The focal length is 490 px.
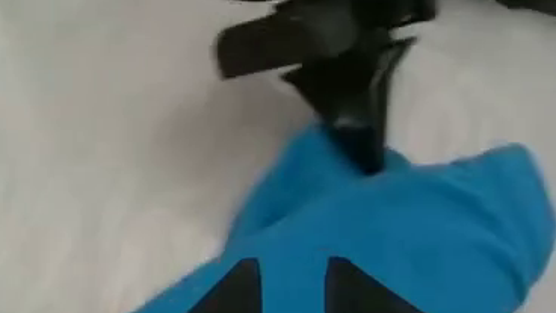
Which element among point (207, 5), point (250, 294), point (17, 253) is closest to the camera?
point (250, 294)

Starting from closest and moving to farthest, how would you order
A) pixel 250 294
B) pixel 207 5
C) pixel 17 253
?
1. pixel 250 294
2. pixel 17 253
3. pixel 207 5

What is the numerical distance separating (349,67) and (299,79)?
0.029 metres

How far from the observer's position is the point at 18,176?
267 millimetres

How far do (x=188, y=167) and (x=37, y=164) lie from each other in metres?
0.087

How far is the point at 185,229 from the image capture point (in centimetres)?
27.2

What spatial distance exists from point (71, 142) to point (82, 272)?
80 millimetres

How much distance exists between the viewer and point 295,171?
298 mm

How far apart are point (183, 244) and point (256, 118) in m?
0.097

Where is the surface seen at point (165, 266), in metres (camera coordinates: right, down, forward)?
(-0.061, 0.060, 0.259)

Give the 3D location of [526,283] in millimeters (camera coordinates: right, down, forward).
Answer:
(141, 73, 282)

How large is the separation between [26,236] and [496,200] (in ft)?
0.869

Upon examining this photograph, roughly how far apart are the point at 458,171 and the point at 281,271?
122 mm

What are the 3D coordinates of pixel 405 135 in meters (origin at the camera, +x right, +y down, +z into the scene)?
(0.085, -0.013, 0.337)

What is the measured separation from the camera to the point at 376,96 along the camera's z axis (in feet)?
0.896

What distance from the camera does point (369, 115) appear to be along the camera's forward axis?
0.910 feet

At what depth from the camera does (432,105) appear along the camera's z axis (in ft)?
1.165

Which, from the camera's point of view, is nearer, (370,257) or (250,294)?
(250,294)

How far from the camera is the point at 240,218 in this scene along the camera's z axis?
28.1cm

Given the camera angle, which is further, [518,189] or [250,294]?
[518,189]

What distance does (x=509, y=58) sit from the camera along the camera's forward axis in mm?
392

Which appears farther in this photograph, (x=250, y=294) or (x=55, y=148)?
(x=55, y=148)

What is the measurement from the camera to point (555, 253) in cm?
31.6
